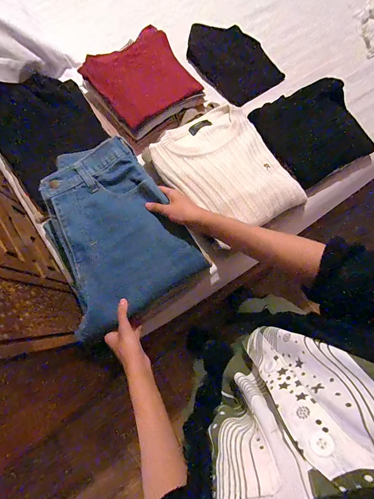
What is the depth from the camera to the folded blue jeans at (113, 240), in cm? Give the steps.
Edges: (58, 156), (154, 302)
Physical span across the line of sight ~ 31.1 cm
Apparent span = sqrt((154 - 58)**2 + (302 - 156)**2) = 175 px
Focal length ~ 260 px
Depth = focal length * physical span / apparent span = 260 * 31.1 / 175 = 46.2 cm
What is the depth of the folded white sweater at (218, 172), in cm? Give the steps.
Edges: (185, 123), (265, 225)
Physical span across the line of sight ~ 27.3 cm
Apparent span = sqrt((265 - 185)**2 + (225 - 123)**2) = 130 px
Depth = focal length * physical span / apparent span = 260 * 27.3 / 130 = 54.6 cm
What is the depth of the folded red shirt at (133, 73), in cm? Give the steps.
Edges: (88, 55), (141, 129)
Physical span across the line of sight ~ 22.1 cm
Apparent span = sqrt((141 - 88)**2 + (129 - 55)**2) = 91 px
Depth = focal length * physical span / apparent span = 260 * 22.1 / 91 = 63.1 cm
